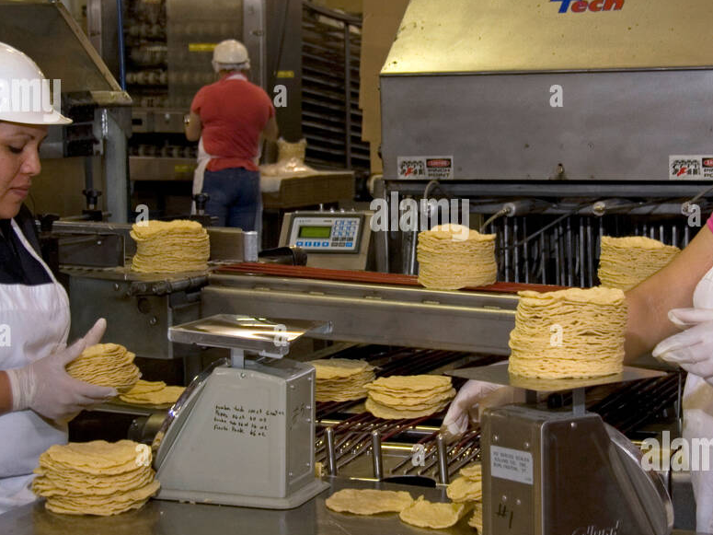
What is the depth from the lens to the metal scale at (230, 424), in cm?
190.0
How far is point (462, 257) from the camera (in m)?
2.76
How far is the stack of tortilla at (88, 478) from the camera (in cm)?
191.8
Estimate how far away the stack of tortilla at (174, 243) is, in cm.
301.2
